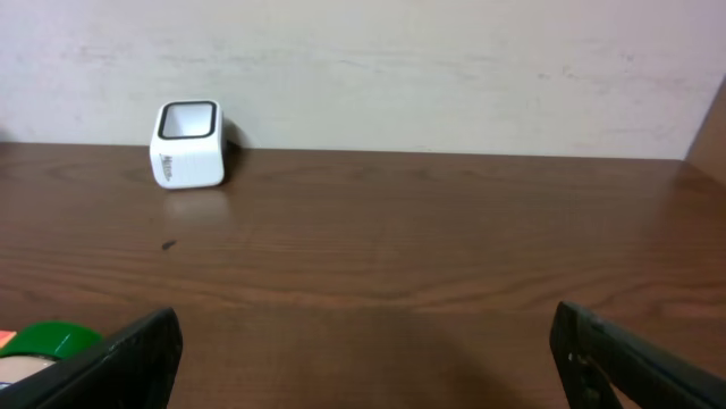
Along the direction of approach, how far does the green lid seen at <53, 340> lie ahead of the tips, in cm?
8.4

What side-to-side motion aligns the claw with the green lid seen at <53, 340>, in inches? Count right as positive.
-6.9

